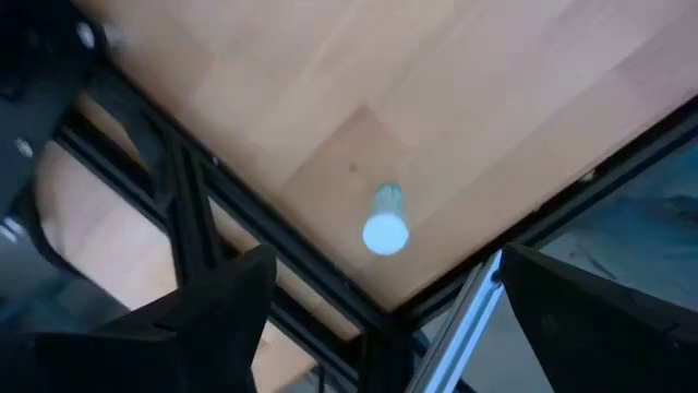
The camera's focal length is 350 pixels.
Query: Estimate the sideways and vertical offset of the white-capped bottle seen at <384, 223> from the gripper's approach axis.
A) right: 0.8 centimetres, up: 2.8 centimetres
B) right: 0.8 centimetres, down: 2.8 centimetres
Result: B
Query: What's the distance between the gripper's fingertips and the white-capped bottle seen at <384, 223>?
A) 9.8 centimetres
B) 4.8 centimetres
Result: A
